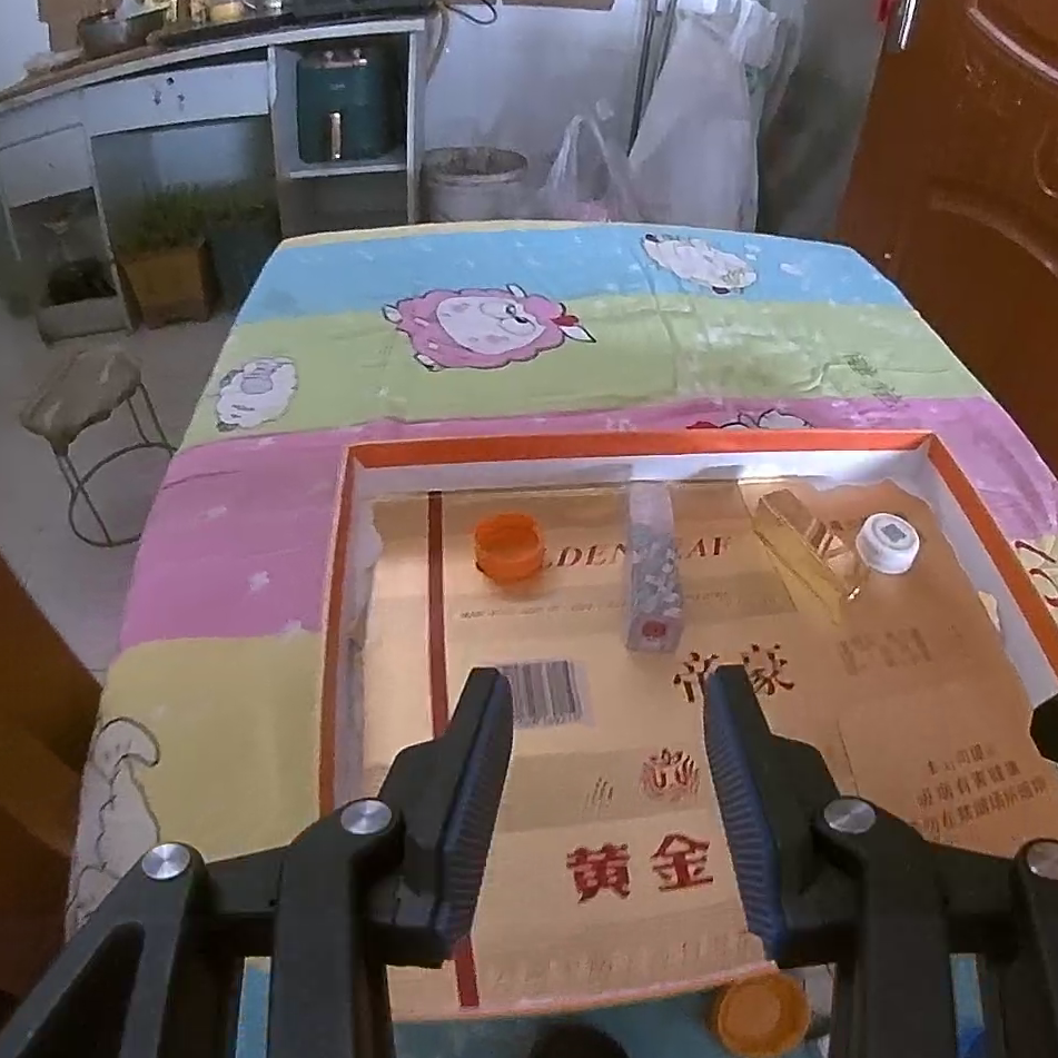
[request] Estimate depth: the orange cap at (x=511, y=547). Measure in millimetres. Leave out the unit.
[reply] 290
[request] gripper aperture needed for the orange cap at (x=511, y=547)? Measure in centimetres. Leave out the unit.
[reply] 2.9
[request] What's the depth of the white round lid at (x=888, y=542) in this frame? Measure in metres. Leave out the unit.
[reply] 0.305
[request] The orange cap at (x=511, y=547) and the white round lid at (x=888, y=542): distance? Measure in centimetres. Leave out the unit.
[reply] 17.4
